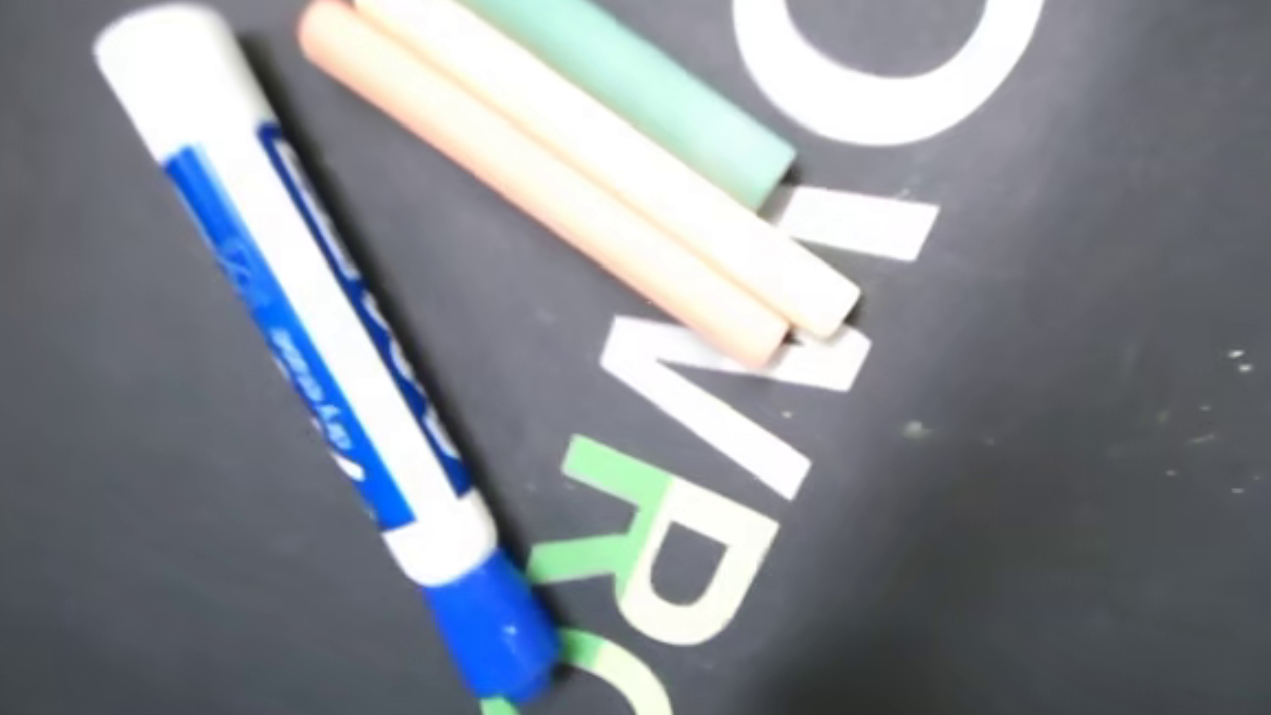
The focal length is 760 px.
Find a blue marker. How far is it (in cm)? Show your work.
Location: (311, 344)
Endpoints: (142, 12), (545, 683)
Apparent size = √((545 - 142)² + (683 - 12)²) = 783 px
Real size ≈ 11.8 cm
Depth = focal length × real size / apparent size = 760 × 11.8 / 783 = 11.5 cm
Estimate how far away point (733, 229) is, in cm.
10.8
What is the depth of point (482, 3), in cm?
10.3
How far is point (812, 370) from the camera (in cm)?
12.1
